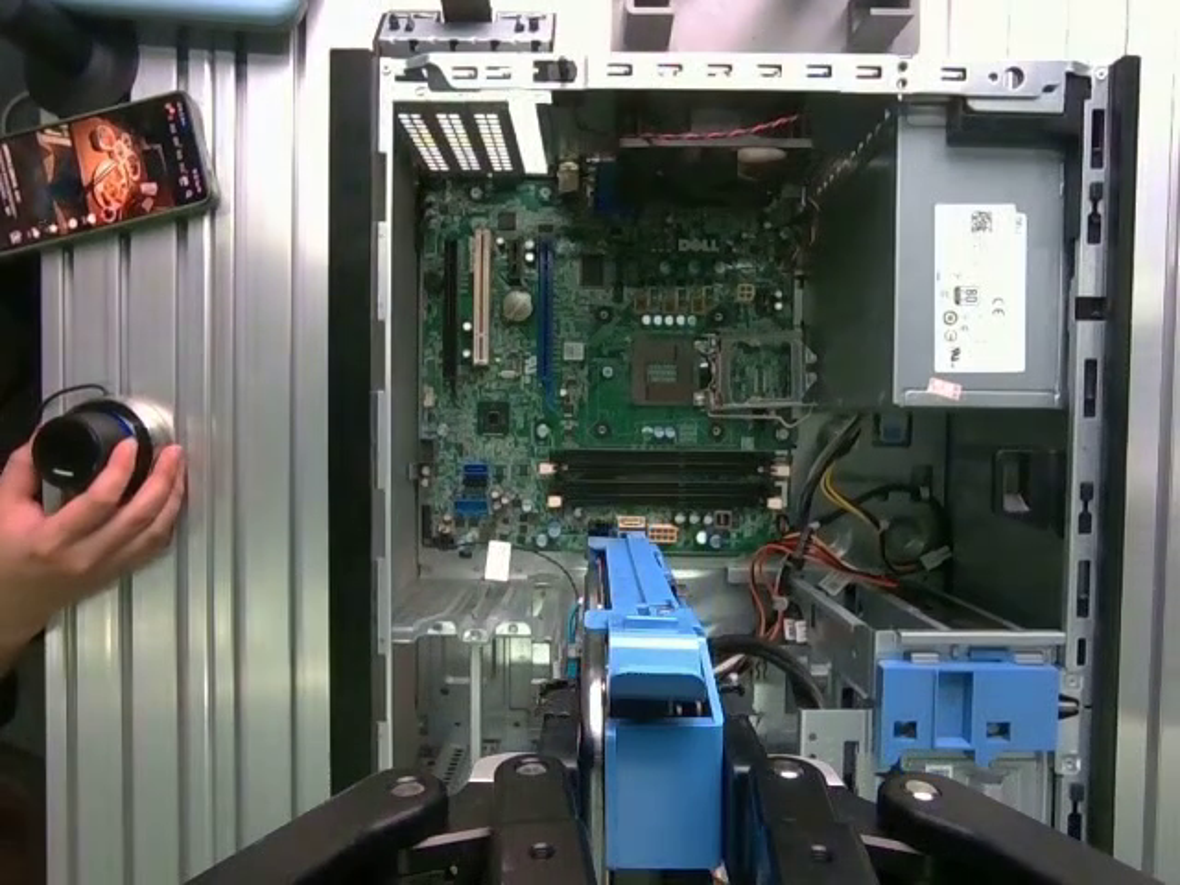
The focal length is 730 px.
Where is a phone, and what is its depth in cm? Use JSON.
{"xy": [104, 166], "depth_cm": 48.0}
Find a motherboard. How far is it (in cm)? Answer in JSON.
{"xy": [627, 353], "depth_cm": 47.7}
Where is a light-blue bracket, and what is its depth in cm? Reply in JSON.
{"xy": [967, 710], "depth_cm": 33.3}
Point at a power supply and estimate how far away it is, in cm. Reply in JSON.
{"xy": [967, 279], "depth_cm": 33.6}
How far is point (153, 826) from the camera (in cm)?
50.1
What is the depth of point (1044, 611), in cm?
35.7
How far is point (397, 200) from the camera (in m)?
0.35
